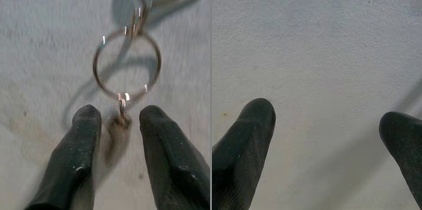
- So how far away from us is the spot at (0, 24) in this picture? Round it.
- 15 cm
- How far is the dangling key at pixel (117, 127) located from the spot at (140, 82)? Round it.
- 4 cm
- What's the range from the camera to the spot at (187, 97)? Round it.
- 11 cm
- what is distance of the dangling key at pixel (117, 127) to the camera
Round it.
- 13 cm
